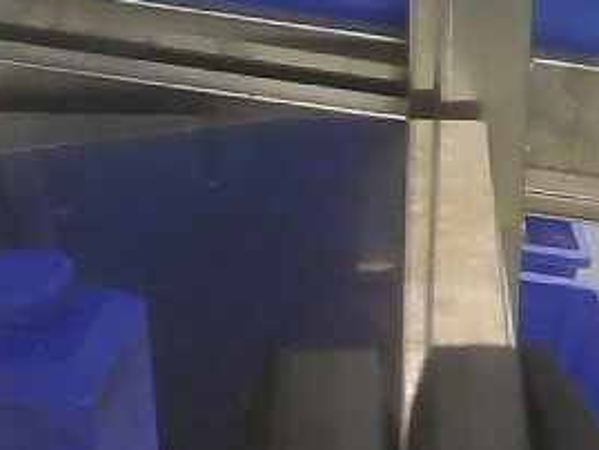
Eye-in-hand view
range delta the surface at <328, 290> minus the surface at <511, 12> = -5.2 in
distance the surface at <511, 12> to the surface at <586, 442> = 18.4 in
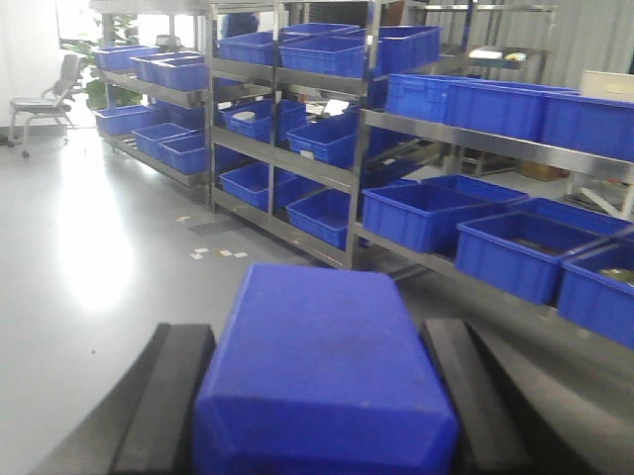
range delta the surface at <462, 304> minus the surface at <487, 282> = 25.5 in
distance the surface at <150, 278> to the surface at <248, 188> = 33.1 in
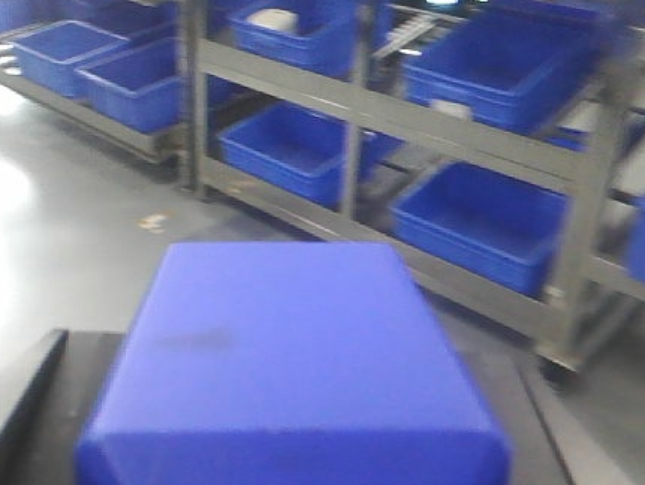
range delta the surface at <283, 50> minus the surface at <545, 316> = 11.9 in
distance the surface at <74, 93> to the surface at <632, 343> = 80.6 in
